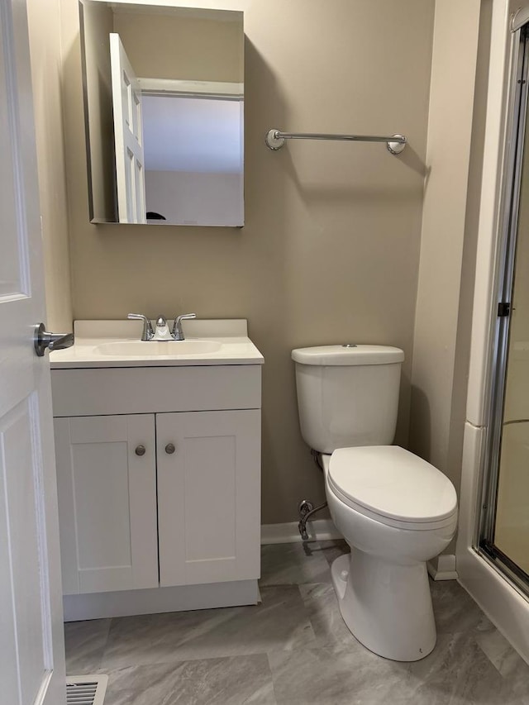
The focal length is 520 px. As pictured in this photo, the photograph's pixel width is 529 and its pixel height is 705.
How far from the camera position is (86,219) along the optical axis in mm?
1773

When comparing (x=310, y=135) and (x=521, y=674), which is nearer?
(x=521, y=674)

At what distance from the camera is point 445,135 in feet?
5.74

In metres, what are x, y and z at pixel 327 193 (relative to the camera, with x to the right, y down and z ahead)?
(0.23, -0.57, 1.88)

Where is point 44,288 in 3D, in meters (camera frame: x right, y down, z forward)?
(-0.43, -0.12, 1.01)

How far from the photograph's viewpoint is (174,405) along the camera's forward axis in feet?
4.88

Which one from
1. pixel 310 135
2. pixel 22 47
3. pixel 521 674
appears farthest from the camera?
pixel 310 135

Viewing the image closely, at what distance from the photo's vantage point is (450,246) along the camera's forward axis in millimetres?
1730

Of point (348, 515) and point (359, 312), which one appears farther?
point (359, 312)

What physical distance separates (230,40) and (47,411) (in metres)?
1.36

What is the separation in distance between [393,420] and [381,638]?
2.28 ft

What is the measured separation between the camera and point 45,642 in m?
0.98

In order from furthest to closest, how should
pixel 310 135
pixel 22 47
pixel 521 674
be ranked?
pixel 310 135
pixel 521 674
pixel 22 47

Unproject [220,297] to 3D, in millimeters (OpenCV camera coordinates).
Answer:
(-159, -199, 1885)

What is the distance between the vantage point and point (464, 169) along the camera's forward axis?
1.64 meters

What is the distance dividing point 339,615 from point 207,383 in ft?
2.75

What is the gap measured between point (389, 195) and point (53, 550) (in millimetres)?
1569

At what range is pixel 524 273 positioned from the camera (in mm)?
1635

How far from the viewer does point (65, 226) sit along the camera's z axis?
174 centimetres

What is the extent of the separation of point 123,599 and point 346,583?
0.71m

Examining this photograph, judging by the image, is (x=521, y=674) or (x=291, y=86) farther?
(x=291, y=86)

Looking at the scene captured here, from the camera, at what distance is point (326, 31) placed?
179cm

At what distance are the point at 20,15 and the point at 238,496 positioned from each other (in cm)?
124
